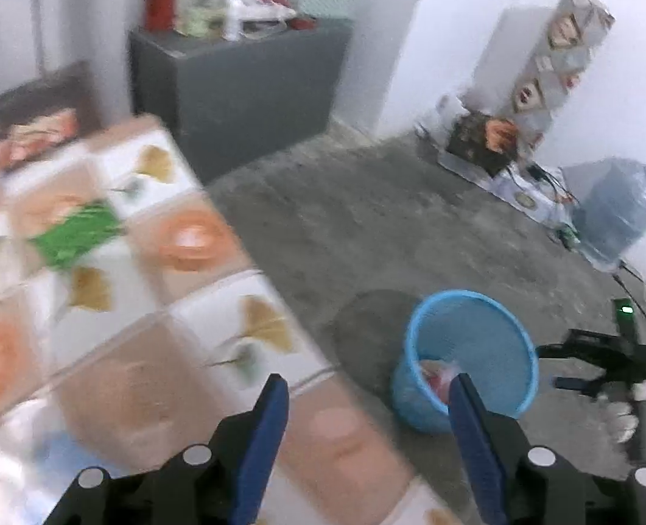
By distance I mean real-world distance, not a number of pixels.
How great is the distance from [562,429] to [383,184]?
2.848ft

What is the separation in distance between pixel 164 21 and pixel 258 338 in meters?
0.926

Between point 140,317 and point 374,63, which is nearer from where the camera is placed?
point 140,317

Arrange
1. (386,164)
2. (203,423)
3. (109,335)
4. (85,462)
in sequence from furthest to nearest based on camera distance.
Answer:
(386,164), (109,335), (203,423), (85,462)

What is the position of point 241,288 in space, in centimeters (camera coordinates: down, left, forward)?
(1.8, 6.0, 27.1)

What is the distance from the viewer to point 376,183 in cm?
113.5

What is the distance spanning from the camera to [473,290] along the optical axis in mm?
938

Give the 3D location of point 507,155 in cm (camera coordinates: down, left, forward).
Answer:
(-36.0, -58.6, 107.9)

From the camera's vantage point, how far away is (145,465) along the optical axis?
179 mm

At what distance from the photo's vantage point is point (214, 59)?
2.370 feet

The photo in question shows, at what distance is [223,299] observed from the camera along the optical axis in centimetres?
26.0

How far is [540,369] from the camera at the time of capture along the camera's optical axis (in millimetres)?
816

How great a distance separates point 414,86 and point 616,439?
1221 mm

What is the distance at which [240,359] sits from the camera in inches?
9.16

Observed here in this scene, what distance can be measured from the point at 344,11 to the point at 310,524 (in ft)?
3.835

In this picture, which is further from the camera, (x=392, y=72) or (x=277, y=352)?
(x=392, y=72)

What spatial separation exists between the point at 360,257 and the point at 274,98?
0.495 m

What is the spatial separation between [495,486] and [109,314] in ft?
0.838

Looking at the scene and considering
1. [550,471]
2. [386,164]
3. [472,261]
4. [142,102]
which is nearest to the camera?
[550,471]

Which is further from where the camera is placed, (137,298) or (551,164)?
(551,164)

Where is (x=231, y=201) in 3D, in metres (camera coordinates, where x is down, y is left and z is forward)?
(-0.166, 0.248, 0.981)

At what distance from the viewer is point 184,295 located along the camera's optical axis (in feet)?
0.835

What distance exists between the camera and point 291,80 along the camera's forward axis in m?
0.940
